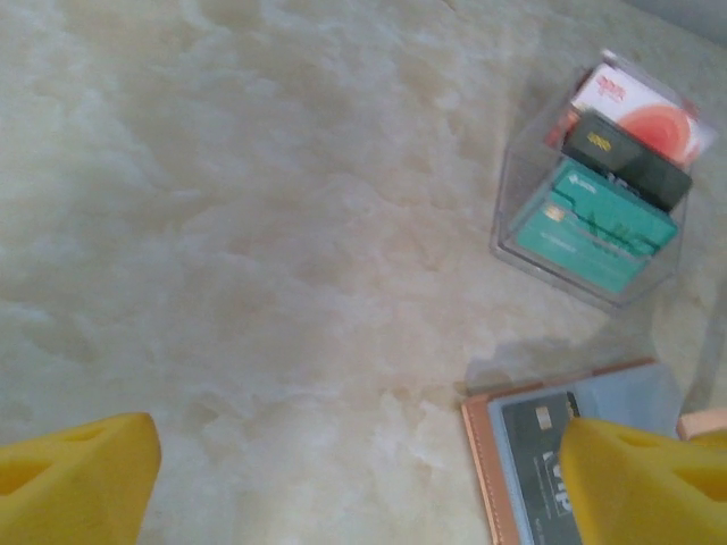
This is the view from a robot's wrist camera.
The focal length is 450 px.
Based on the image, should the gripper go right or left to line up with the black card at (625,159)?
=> Right
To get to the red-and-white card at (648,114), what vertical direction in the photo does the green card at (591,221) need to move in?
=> Up
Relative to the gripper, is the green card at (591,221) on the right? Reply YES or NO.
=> YES
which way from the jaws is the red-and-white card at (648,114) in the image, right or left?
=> Right
